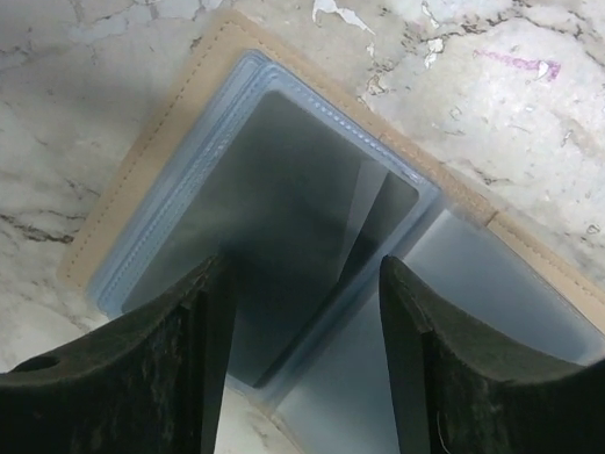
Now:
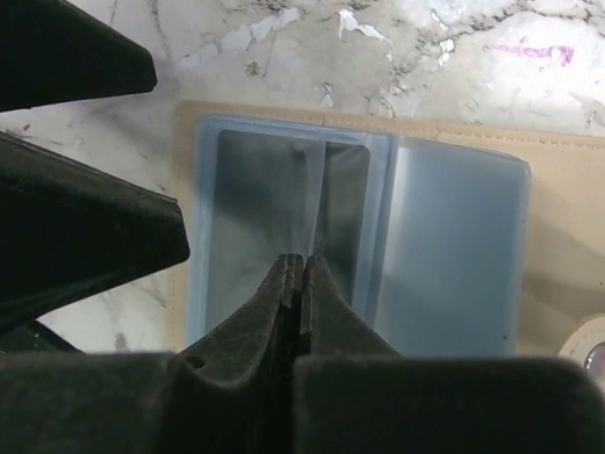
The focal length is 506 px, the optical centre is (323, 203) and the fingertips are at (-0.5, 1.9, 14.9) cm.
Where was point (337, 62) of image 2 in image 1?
[308, 49]
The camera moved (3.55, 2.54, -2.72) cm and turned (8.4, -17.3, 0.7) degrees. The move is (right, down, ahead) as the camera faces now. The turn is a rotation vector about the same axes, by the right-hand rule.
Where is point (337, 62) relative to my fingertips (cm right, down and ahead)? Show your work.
Match in image 1: (308, 49)
Lens distortion: small
With the camera's turn undone = (308, 49) rotated by (-8.4, 17.3, -0.7) degrees = (461, 123)
Parallax in x = 461 - 337 = 124 px
Pixels from centre = 461 - 323 = 138 px
Depth = (focal length * move right - pixels from centre * move ahead) / parallax = (506 * 3.55 - 138 * (-2.72)) / 124 = (1796.3 - (-375.36)) / 124 = 2171.66 / 124 = 17.5 cm
Right of the camera = (x - centre x) * depth / focal length = (337 - 323) * 17.5 / 506 = 0.5 cm
Down from the camera = (y - centre y) * depth / focal length = (62 - 203) * 17.5 / 506 = -4.9 cm
Offset = (right, down, depth) - fingertips = (0.5, -4.9, 17.5) - (-0.5, 1.9, 14.9) = (1.0, -6.8, 2.6) cm
Between the fingers? no
